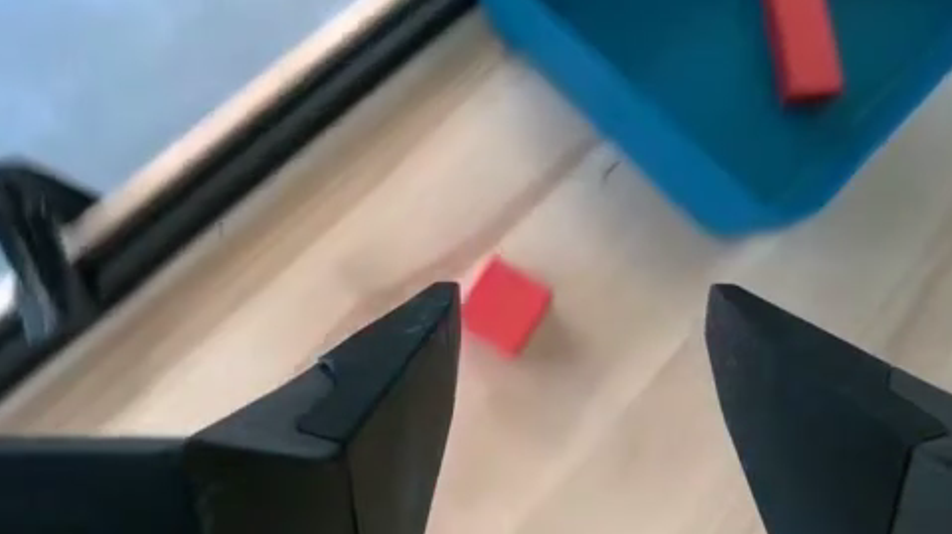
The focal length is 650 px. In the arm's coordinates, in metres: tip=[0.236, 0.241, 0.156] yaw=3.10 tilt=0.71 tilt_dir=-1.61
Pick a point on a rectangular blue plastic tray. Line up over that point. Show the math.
Rectangular blue plastic tray: at (692, 60)
Spot straight below the gripper: (564, 393)
Gap right in the picture ~ 0.065 m
Gap up in the picture ~ 0.156 m
Picture right, in the arm's axes = (cos(yaw), sin(yaw)) = (cos(3.10), sin(3.10)) = (-0.999, 0.042)
Picture up, in the arm's axes = (-sin(yaw), cos(yaw)) = (-0.042, -0.999)
Move = gap right * picture right + gap up * picture up = 0.065 * (-0.999, 0.042) + 0.156 * (-0.042, -0.999) = (-0.071, -0.153) m
Target = tip + move = (0.236, 0.241) + (-0.071, -0.153) = (0.165, 0.088) m
Length of the move = sqrt((-0.071)**2 + (-0.153)**2) = 0.169 m
Lined up before the move (within 0.02 m)? 0.169 >= 0.02, so no
